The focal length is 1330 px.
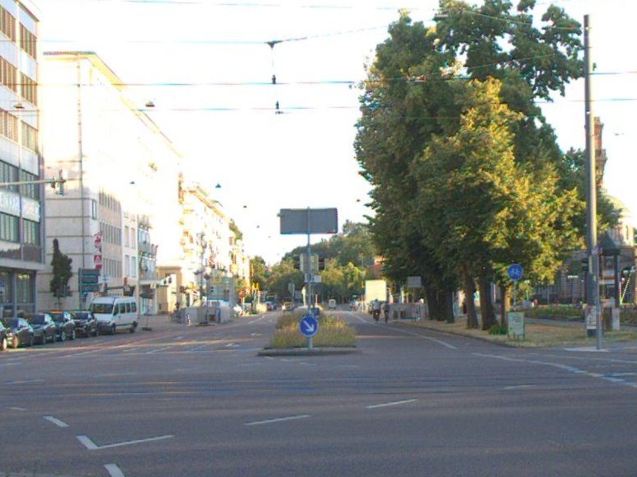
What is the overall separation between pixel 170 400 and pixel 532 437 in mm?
8040

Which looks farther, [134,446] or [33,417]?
[33,417]

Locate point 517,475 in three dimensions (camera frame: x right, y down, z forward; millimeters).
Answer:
(1862, 2117, 12342)

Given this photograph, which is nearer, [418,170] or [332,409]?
[332,409]

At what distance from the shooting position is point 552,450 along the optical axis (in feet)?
46.8

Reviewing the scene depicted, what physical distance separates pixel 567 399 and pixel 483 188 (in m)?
38.5

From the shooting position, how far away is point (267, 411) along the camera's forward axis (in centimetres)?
1903

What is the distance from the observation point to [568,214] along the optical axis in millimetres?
60814

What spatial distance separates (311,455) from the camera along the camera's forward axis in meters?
14.0

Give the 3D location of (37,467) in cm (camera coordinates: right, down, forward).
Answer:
(-283, 220, 1337)

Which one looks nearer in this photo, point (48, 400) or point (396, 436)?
point (396, 436)

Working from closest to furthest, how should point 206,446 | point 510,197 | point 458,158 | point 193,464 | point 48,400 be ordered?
point 193,464
point 206,446
point 48,400
point 510,197
point 458,158

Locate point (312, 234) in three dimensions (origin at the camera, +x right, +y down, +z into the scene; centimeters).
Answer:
(-22, -14, 4626)

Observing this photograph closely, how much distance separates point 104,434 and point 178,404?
14.6 feet

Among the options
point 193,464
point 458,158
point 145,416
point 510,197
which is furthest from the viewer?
point 458,158

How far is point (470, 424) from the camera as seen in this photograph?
55.9 ft

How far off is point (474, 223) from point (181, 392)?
129 ft

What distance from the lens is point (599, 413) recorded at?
1818 cm

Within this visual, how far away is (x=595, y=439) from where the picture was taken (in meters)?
15.3

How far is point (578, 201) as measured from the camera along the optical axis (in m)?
61.4

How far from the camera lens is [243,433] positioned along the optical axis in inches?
635

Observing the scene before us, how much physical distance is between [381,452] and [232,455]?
160 centimetres

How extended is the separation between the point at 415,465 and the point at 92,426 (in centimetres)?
570
